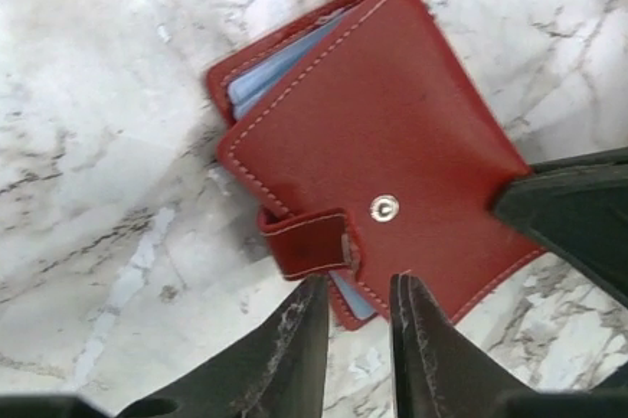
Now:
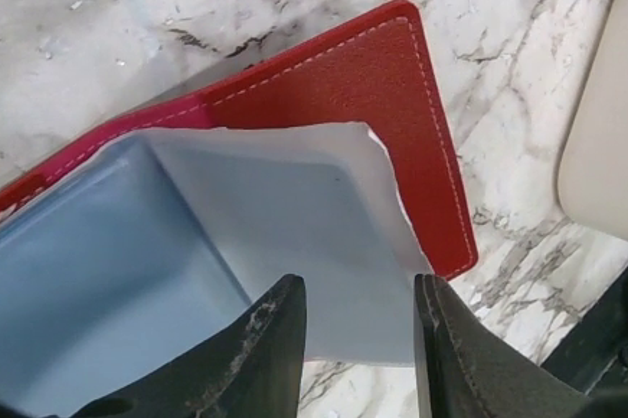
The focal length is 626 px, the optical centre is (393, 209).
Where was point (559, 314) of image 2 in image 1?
[617, 337]
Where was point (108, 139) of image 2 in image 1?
moved
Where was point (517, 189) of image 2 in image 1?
hidden
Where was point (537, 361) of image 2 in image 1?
[590, 382]
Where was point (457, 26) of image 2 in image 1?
out of view
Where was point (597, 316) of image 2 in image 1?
out of view
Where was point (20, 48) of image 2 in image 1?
out of view
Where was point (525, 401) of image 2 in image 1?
on the gripper
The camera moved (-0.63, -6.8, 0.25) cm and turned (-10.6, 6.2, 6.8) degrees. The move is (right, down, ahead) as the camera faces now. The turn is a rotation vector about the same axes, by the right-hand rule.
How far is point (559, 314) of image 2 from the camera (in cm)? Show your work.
Match in image 1: (617, 337)
Lens distortion: small
With the camera's turn undone = (617, 337) rotated by (10.6, -6.2, -6.8) degrees = (546, 195)
Disparity in y = 195 − 314 = -119 px
Pixels from centre = 195 − 209 = -14 px
Depth = (focal length × move down − pixels from centre × move ahead) / disparity = (626 × (-6.8) − (-14) × 0.25) / (-119) = (-4256.8 − (-3.5)) / (-119) = -4253.3 / (-119) = 35.7 cm
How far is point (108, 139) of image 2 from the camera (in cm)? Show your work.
Match in image 1: it moved, so can't triangulate
Estimated depth ≈ 14.8 cm
